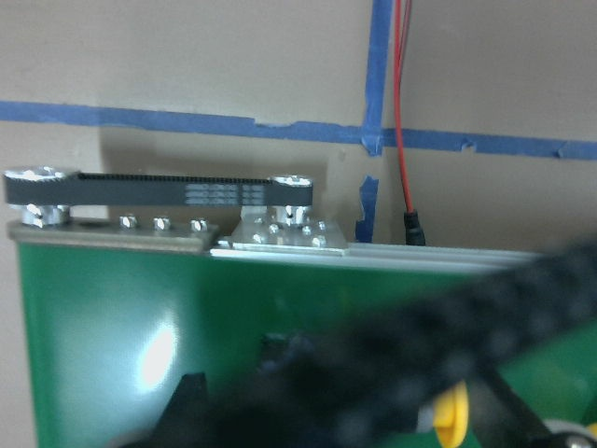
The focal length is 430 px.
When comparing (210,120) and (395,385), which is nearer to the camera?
(395,385)

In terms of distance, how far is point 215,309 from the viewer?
178mm

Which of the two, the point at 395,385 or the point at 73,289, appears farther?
the point at 73,289

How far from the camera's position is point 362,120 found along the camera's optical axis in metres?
0.231

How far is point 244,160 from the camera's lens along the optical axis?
23.5 centimetres

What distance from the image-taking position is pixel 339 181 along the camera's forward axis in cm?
23.8

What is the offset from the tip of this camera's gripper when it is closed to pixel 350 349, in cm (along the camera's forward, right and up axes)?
(-2.5, 0.3, 1.9)

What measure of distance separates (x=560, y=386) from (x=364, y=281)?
0.328 feet

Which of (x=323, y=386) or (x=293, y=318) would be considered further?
(x=293, y=318)

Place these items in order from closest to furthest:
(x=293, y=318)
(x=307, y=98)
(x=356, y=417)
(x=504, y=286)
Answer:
(x=356, y=417) < (x=504, y=286) < (x=293, y=318) < (x=307, y=98)

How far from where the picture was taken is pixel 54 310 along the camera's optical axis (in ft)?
0.578

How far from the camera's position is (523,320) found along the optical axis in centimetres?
15.1

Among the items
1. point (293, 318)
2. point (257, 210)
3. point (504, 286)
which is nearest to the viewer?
point (504, 286)

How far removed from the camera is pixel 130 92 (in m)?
0.225

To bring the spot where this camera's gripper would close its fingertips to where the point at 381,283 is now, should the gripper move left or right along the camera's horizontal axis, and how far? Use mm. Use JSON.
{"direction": "right", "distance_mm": 20}

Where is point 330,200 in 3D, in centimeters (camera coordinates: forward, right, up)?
(24.1, 1.7, 1.4)

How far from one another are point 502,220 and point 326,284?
12.8 centimetres

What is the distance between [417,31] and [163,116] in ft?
0.454

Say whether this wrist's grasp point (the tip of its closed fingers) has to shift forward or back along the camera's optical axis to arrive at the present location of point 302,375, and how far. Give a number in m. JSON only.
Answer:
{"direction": "back", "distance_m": 0.030}

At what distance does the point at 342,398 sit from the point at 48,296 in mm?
126

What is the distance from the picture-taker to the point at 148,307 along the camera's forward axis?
177mm

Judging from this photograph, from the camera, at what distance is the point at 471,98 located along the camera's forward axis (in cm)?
22.9

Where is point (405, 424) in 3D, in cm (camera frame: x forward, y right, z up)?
(13.2, 3.2, -6.1)

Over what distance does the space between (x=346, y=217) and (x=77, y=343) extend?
0.474ft

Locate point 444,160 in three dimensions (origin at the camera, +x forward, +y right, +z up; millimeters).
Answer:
(237, 78, 36)

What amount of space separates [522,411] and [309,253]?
91 mm

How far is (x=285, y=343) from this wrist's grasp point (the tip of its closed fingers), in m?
0.028
